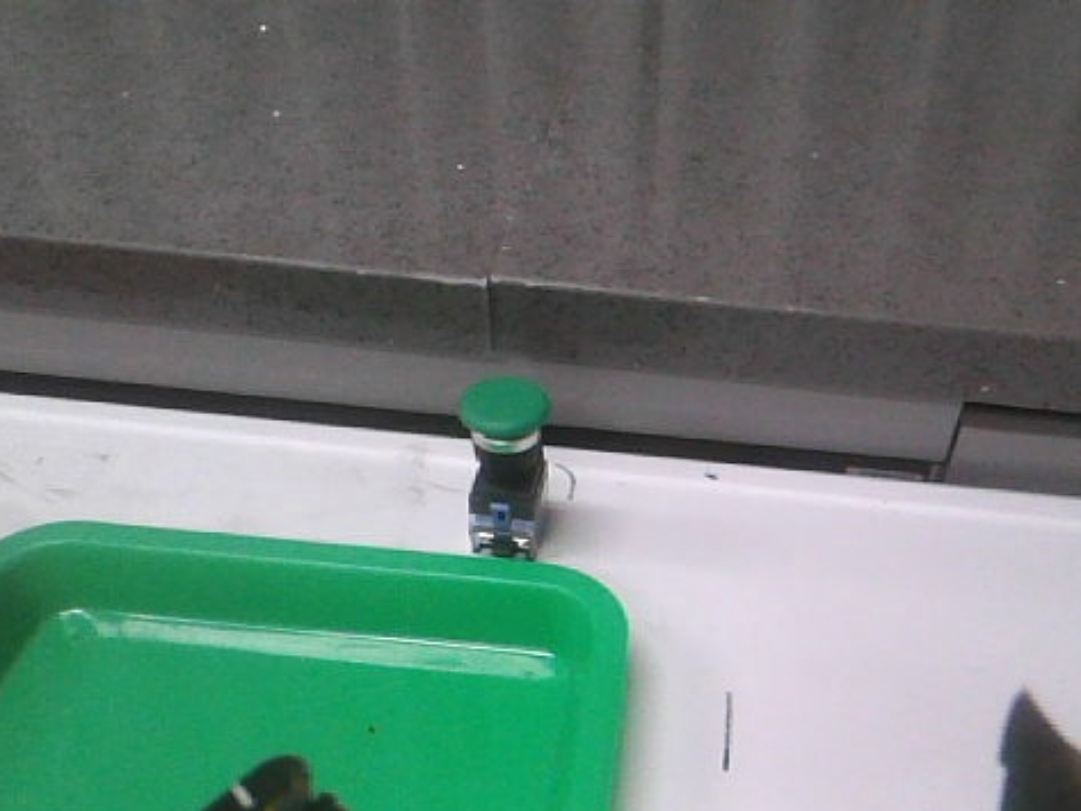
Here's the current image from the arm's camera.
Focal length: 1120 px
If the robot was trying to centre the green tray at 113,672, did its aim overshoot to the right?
Yes.
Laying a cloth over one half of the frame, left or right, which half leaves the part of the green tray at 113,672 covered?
Left.
